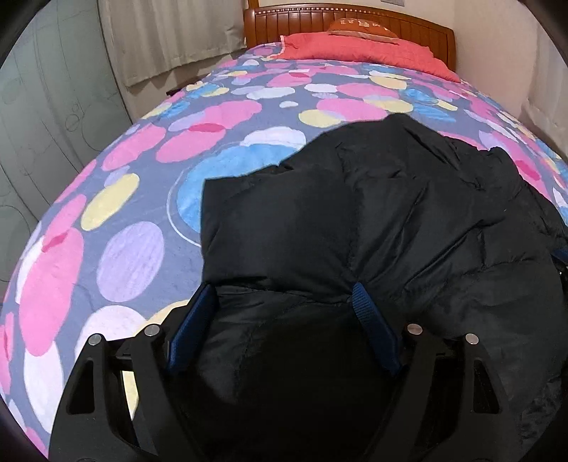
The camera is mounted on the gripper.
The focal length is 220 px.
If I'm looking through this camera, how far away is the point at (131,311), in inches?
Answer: 4.7
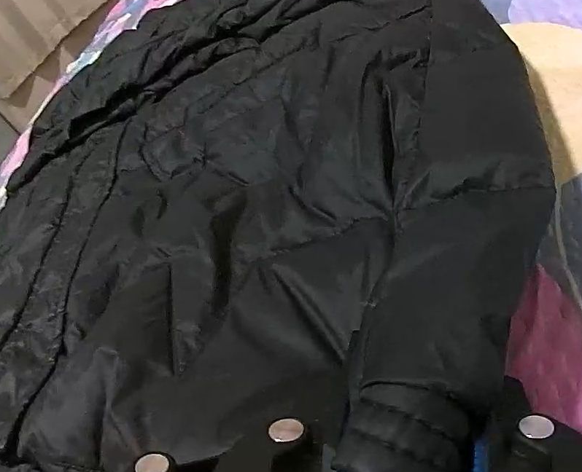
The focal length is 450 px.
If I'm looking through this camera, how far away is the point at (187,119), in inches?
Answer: 11.0
